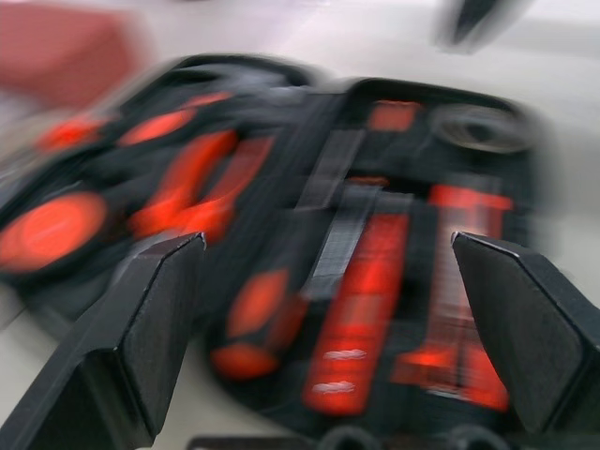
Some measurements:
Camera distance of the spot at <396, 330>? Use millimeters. 163
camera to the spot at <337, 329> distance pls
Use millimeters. 164
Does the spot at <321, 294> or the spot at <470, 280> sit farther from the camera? spot at <321, 294>
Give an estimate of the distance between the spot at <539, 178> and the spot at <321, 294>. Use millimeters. 150
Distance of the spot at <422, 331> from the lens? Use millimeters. 164
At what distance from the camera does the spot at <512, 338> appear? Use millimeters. 76
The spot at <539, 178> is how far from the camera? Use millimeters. 216
